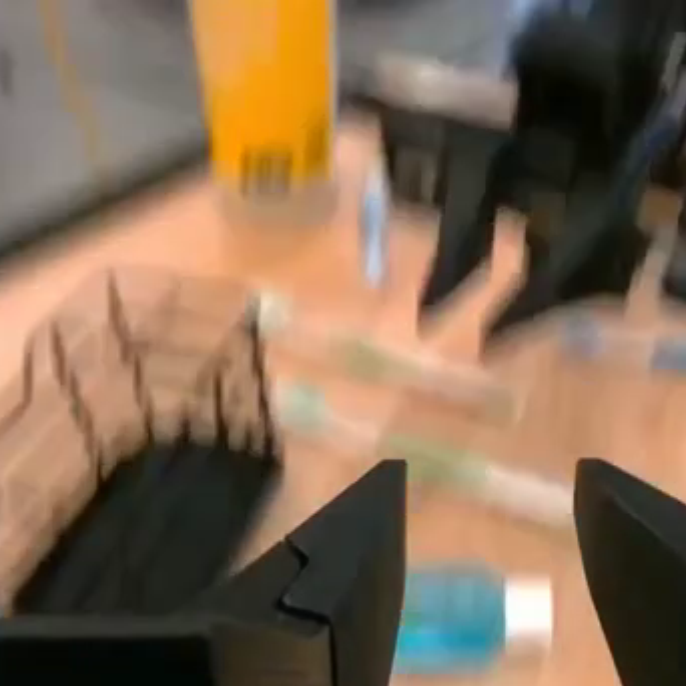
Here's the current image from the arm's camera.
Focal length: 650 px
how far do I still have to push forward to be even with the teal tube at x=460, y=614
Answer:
Roughly 11.3 cm.
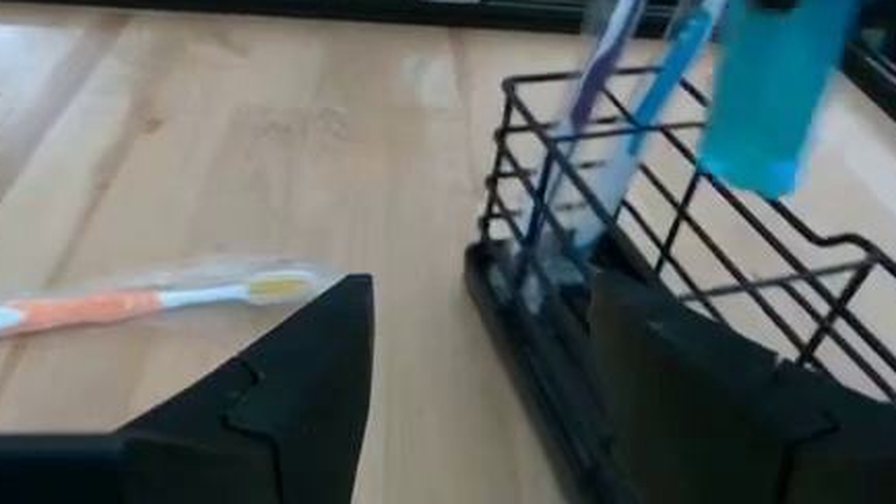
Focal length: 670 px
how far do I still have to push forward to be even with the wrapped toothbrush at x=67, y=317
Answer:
Roughly 13.2 cm.
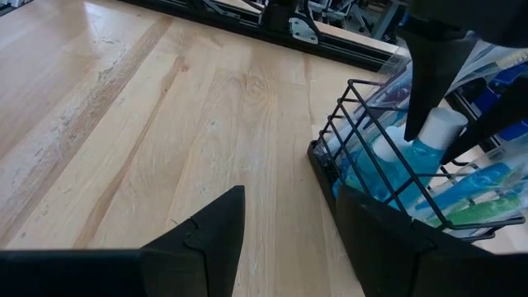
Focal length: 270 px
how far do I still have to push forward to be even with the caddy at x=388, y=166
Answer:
Roughly 9.2 cm.
